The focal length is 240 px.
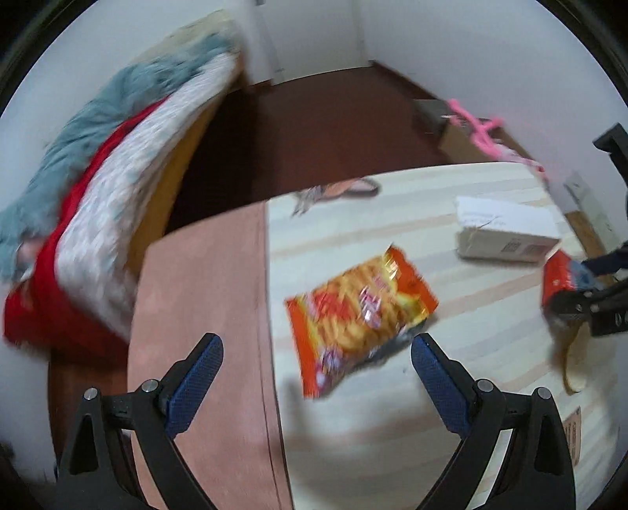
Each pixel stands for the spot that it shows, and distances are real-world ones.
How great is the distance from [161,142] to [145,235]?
0.783 feet

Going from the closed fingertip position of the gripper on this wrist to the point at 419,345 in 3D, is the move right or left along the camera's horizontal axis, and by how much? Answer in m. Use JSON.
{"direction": "right", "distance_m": 0.047}

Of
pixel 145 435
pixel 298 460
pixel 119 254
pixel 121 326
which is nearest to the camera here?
pixel 145 435

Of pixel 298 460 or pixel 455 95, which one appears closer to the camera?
pixel 298 460

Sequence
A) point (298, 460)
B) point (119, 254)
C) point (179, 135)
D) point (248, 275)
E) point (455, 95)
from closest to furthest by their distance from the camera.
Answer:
point (298, 460), point (248, 275), point (119, 254), point (179, 135), point (455, 95)

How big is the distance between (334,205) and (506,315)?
198 millimetres

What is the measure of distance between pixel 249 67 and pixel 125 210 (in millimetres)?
1996

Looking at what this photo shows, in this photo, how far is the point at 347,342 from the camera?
0.482ft

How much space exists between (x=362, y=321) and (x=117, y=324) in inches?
19.13

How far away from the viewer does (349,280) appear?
0.17 m

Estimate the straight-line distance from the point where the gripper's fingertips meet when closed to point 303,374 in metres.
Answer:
0.05

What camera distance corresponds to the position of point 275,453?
140mm

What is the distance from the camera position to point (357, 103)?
1.22m

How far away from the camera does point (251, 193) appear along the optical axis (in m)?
0.94

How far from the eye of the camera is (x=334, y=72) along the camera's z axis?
1.64 m

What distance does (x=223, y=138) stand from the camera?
1.29 meters

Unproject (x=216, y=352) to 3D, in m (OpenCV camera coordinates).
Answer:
(-0.045, 0.040, 0.098)

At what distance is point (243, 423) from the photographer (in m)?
0.15

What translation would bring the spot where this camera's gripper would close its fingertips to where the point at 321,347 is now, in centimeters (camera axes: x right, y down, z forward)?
(0.4, 1.9, 2.1)

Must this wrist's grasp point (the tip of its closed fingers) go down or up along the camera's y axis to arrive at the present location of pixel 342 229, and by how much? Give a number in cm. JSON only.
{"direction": "up", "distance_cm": 6.9}

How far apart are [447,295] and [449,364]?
11.4 centimetres

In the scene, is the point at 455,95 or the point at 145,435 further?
the point at 455,95

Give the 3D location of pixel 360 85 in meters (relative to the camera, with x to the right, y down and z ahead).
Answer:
(0.320, -1.307, 1.373)

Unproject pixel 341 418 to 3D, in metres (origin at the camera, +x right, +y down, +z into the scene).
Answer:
(0.018, 0.110, 0.147)

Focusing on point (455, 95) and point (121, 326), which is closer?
point (121, 326)

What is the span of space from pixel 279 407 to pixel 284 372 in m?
0.03

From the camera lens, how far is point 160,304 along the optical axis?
22.7cm
